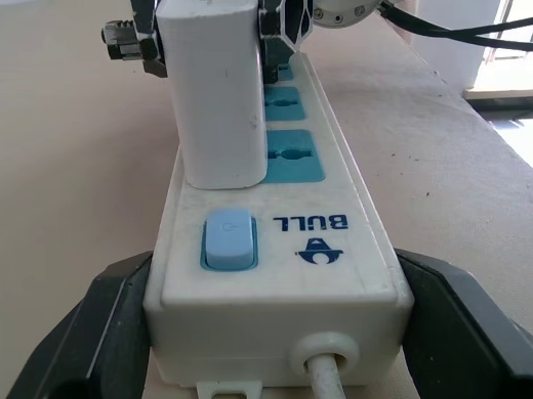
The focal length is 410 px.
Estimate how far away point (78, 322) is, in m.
0.069
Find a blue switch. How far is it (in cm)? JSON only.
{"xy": [228, 240], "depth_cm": 9.2}
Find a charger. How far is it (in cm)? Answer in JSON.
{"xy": [215, 89], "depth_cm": 9.6}
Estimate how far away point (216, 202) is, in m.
0.111
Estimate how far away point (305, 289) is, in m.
0.085
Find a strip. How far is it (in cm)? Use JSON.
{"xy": [314, 253], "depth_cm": 9.3}
